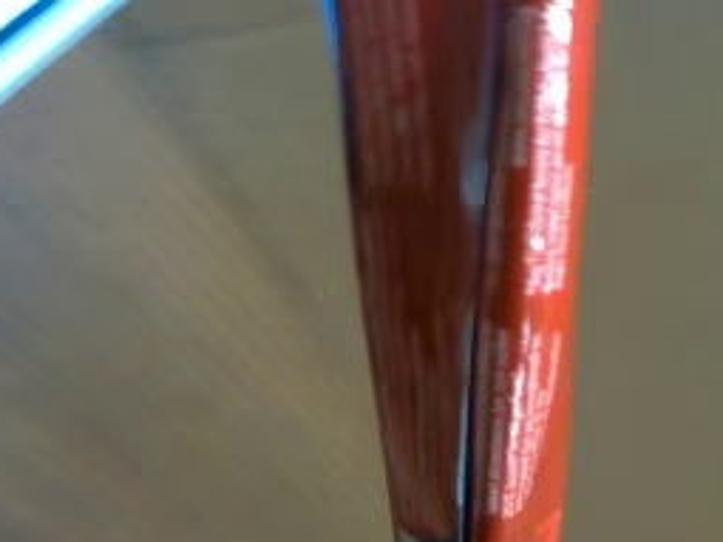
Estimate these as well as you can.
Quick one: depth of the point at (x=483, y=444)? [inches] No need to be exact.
The distance from the camera to the point at (x=483, y=444) is 3 inches.
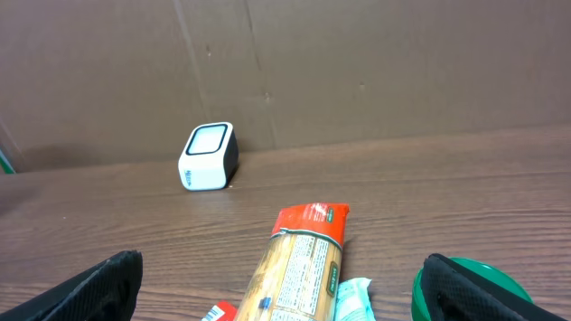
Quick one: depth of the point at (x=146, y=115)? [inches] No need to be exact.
The distance from the camera to the point at (x=146, y=115) is 27 inches.
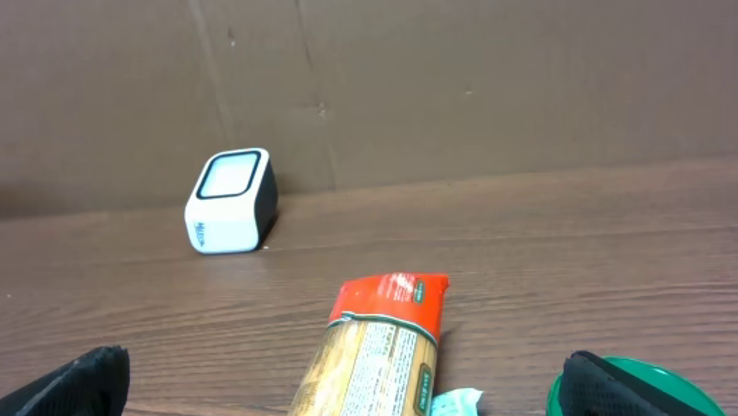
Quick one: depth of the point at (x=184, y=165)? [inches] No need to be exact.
The distance from the camera to the point at (x=184, y=165) is 27 inches.
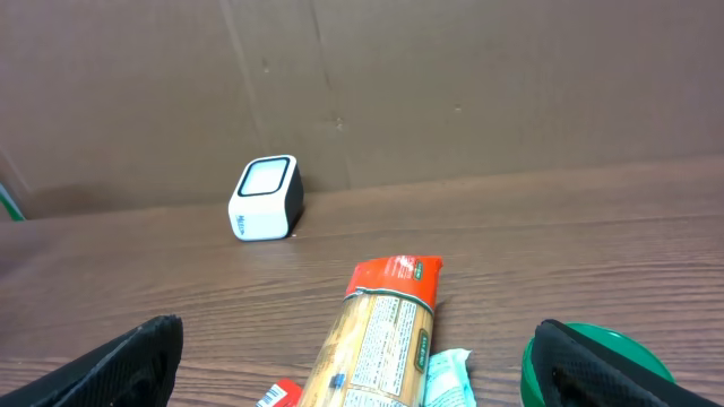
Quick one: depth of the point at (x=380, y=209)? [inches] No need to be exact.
The distance from the camera to the point at (x=380, y=209) is 22 inches.
